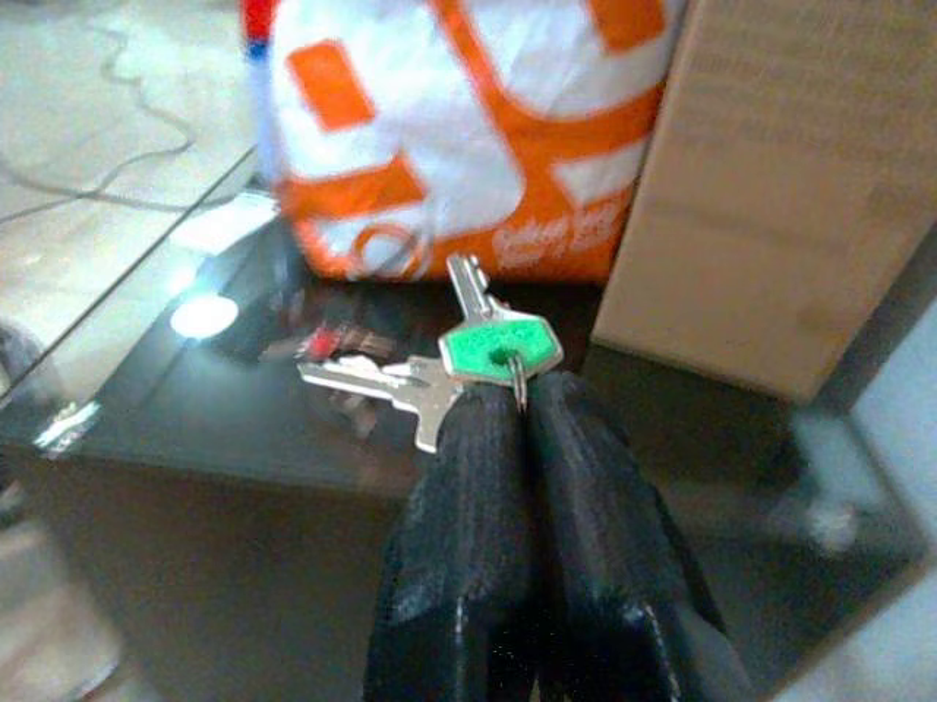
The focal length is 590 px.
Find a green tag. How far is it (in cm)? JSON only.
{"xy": [479, 350], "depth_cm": 9.8}
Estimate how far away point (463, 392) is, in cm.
9.4
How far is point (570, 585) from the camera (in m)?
0.060
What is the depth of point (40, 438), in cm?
33.8
